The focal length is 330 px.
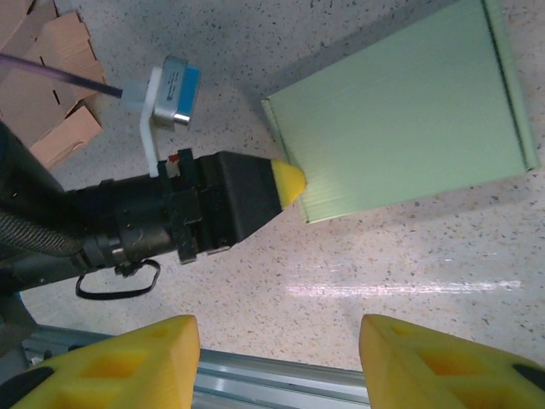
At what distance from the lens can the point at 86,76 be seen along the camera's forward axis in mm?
396

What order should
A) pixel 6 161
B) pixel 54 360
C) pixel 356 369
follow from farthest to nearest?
pixel 356 369, pixel 6 161, pixel 54 360

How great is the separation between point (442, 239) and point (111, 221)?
0.760ft

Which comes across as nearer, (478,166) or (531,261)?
(478,166)

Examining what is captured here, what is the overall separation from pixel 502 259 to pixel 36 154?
0.58 meters

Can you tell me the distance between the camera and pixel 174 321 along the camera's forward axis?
0.09 metres

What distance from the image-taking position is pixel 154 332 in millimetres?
79

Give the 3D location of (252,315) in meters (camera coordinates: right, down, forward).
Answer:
(-0.023, 0.117, 0.363)

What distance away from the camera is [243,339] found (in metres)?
0.38

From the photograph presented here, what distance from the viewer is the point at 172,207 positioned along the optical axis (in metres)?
0.19

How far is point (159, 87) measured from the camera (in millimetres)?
208

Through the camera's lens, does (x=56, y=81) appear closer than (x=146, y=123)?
No

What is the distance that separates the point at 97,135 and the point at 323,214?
1.084ft

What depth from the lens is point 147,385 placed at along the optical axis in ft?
0.20

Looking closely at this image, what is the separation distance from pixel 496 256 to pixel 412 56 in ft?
0.49

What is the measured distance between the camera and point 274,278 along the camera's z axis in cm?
33.7

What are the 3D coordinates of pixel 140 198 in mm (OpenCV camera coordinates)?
(-83, -6, 206)

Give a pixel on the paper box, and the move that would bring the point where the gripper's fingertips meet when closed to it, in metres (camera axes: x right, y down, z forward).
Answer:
[400,119], offset (0.078, -0.090, 0.114)
